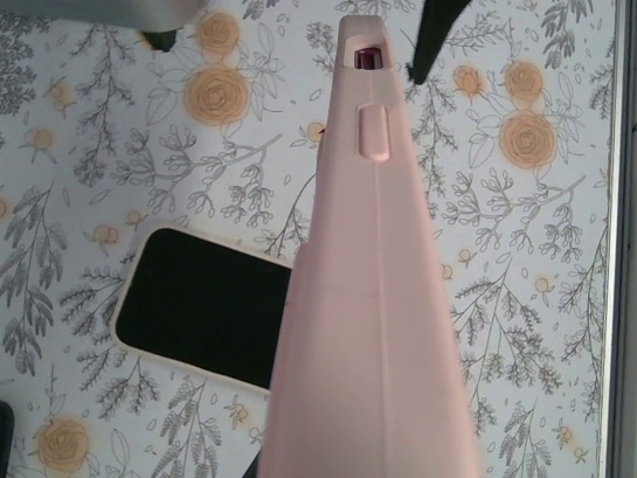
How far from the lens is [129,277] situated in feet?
0.954

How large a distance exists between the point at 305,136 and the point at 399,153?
9.76 inches

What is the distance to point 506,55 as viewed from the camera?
33.2cm

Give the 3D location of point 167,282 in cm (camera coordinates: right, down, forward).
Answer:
(-8.5, 2.4, 29.2)

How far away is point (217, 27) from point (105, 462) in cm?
26.6

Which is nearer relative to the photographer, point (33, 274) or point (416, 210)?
point (416, 210)

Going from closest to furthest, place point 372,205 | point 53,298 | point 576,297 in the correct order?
point 372,205
point 53,298
point 576,297

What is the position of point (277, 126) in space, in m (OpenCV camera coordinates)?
(-0.025, -0.070, 0.316)

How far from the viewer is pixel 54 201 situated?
30.3cm

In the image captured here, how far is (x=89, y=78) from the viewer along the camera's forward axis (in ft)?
1.020

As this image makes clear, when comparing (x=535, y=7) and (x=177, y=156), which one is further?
(x=535, y=7)

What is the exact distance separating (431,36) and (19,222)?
262 mm

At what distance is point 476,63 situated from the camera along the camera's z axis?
13.00 inches

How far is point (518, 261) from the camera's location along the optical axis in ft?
1.048

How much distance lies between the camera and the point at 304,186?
31.4 cm

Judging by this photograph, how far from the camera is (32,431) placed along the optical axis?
0.953 feet

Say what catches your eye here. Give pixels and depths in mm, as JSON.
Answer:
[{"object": "pink phone case", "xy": [378, 339], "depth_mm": 55}]

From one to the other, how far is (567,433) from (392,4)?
0.984 feet
